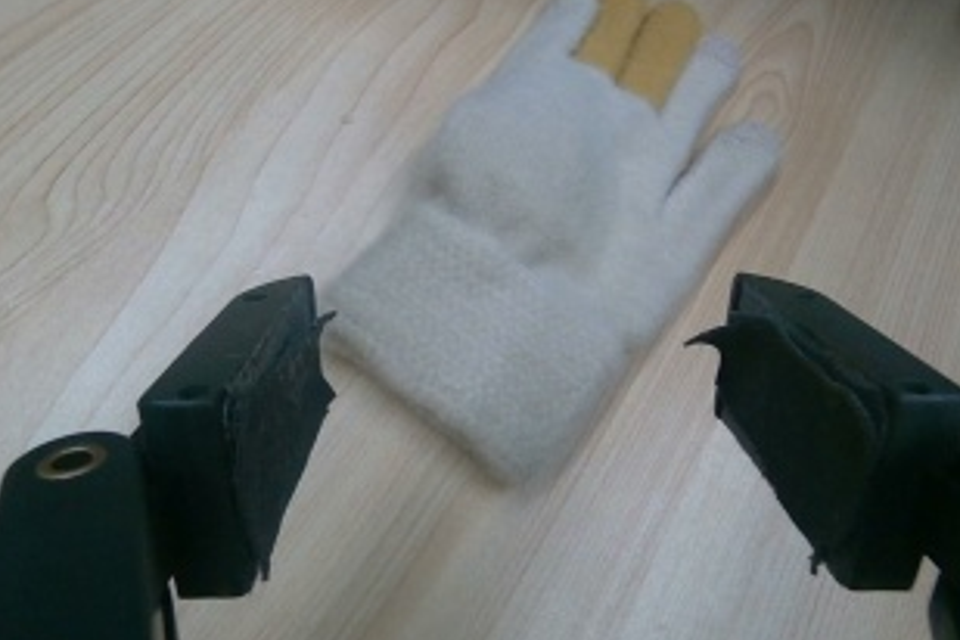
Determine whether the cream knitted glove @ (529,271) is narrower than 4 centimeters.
No.
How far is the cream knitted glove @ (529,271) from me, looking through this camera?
19.4 centimeters.
